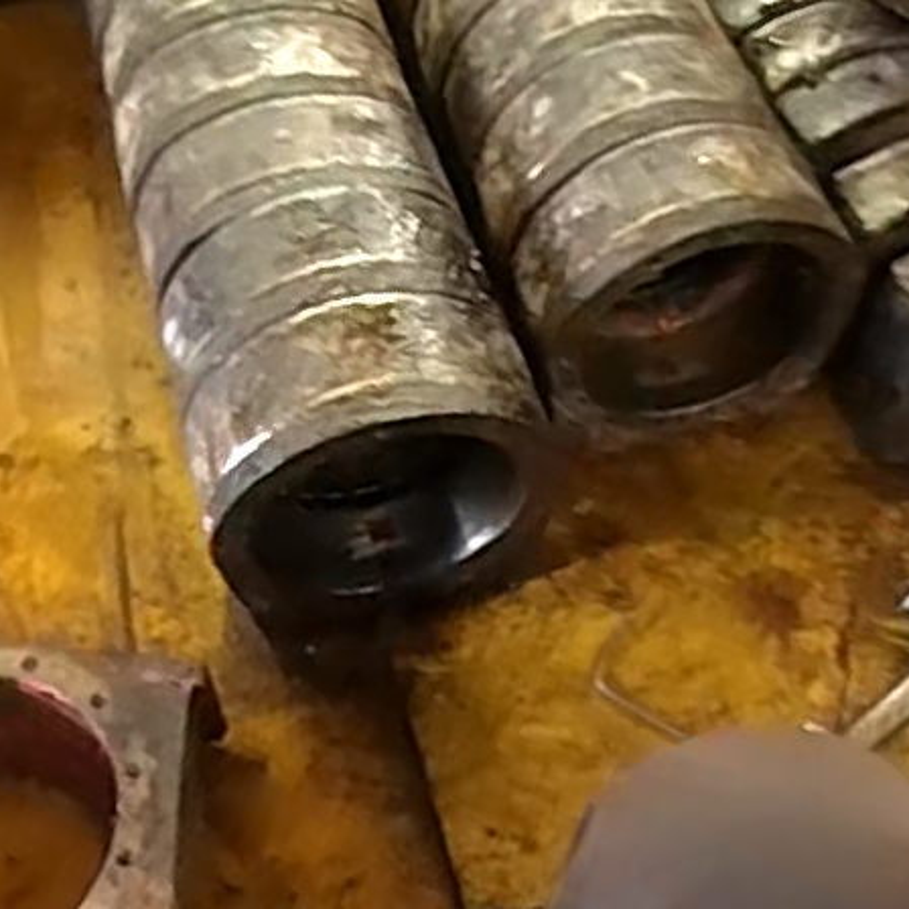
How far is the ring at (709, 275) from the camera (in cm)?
88.6
